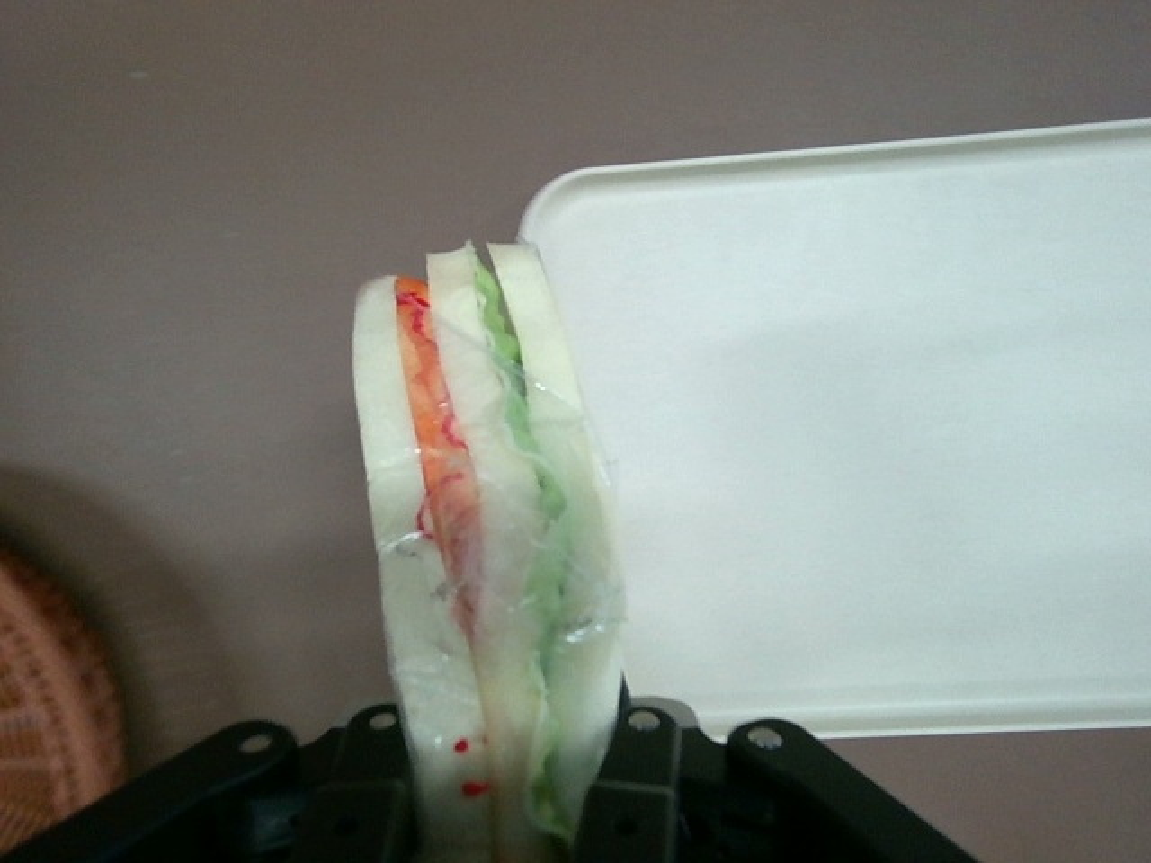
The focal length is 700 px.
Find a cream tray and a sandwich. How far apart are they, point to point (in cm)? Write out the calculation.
Cream tray: pixel (864, 434), depth: about 31.6 cm
Sandwich: pixel (482, 560), depth: about 12.6 cm
Difference across the image: about 14.9 cm
Depth difference = 31.6 - 12.6 = 19.0 cm
Distance = sqrt(difference across the image^2 + depth difference^2) = sqrt(14.9^2 + 19.0^2) = 24.1 cm
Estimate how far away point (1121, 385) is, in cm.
30.8
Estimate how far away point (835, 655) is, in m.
0.323
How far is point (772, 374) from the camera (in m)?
0.317
